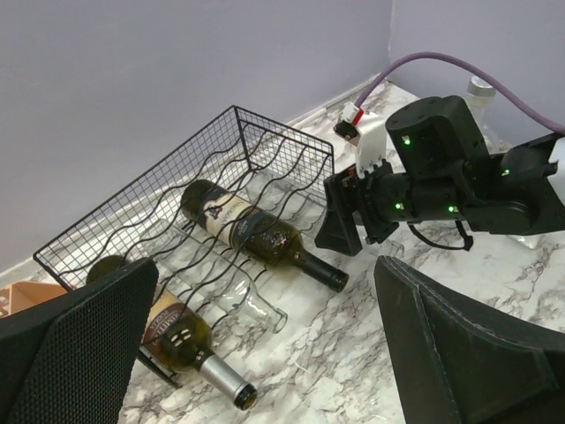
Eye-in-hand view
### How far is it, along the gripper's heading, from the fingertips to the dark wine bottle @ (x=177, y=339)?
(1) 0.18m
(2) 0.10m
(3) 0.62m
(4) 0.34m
2

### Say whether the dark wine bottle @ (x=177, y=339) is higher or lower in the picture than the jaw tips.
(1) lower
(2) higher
1

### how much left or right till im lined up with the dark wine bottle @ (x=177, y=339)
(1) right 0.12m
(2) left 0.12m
2

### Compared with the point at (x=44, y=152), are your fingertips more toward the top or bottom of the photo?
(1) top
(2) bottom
2

